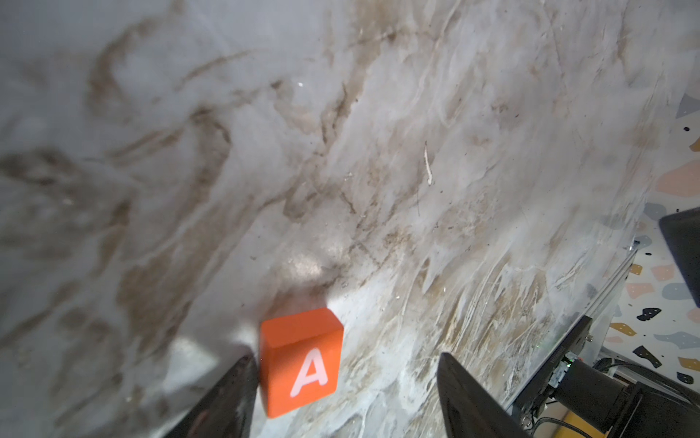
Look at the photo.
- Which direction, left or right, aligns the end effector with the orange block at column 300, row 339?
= left
